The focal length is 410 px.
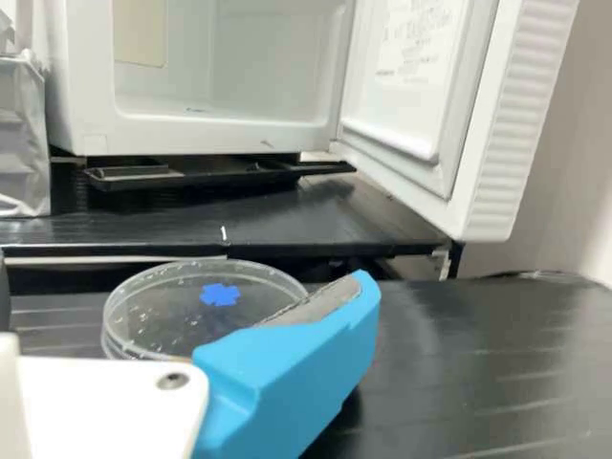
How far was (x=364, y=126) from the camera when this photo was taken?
42.4 cm

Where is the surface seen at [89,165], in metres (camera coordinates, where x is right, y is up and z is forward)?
(-0.205, 0.059, 0.392)

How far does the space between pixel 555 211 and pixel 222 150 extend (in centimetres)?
31.5

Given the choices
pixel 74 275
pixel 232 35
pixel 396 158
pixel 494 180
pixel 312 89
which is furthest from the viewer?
pixel 232 35

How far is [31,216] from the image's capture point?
318 mm

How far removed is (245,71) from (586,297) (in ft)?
1.75

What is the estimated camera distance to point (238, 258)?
30.9 cm

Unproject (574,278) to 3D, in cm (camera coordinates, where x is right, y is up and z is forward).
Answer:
(18.4, -3.5, 29.3)

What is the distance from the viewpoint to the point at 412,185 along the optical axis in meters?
0.32

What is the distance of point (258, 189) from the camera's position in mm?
458

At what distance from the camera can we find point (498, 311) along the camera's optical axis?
0.24 meters

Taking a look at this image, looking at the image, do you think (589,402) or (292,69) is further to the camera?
(292,69)

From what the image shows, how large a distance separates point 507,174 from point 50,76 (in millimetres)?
352

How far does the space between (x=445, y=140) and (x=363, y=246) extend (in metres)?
0.10

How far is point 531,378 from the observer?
18.3 cm

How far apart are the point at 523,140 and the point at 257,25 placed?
0.48 metres

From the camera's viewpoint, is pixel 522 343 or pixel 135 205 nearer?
pixel 522 343

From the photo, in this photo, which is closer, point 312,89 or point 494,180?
point 494,180

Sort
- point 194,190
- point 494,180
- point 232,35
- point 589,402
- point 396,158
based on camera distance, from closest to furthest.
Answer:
point 589,402 < point 494,180 < point 396,158 < point 194,190 < point 232,35

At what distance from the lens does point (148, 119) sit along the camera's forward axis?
0.37 meters

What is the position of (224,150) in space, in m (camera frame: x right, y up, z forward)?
(-0.090, 0.083, 0.439)

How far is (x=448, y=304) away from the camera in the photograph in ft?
0.78

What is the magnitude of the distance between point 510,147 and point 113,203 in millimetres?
313
